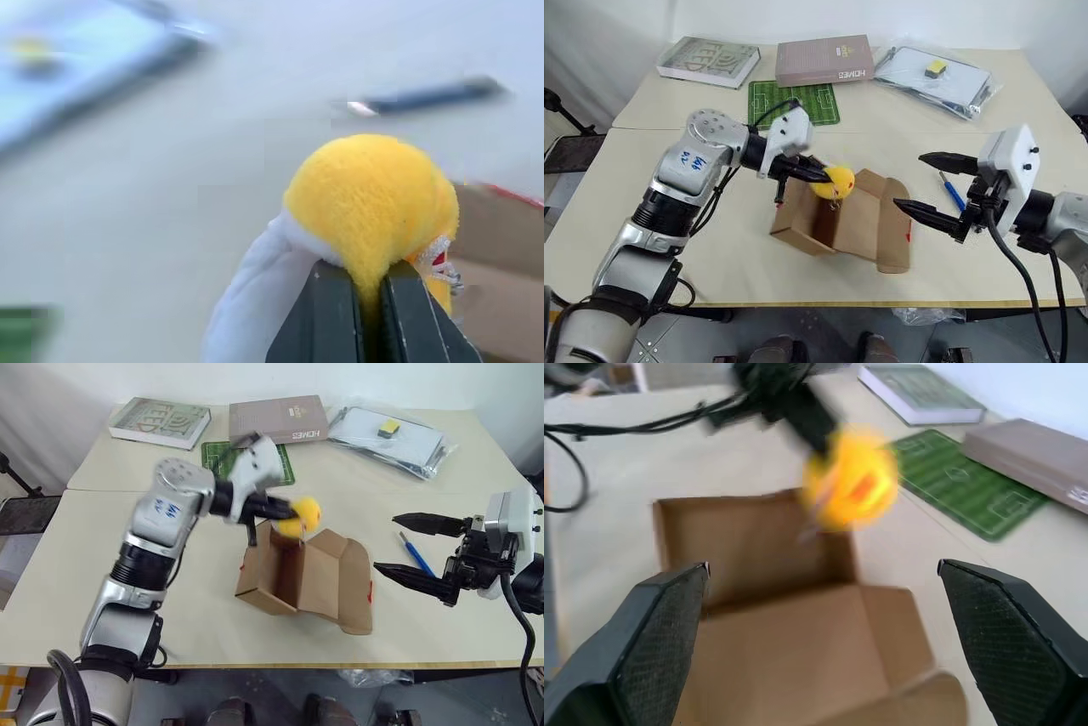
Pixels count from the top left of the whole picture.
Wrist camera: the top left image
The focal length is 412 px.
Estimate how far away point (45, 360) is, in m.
0.265
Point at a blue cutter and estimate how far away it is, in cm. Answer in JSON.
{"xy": [425, 96], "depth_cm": 36.6}
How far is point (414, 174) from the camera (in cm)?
9.3
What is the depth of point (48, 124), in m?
0.409
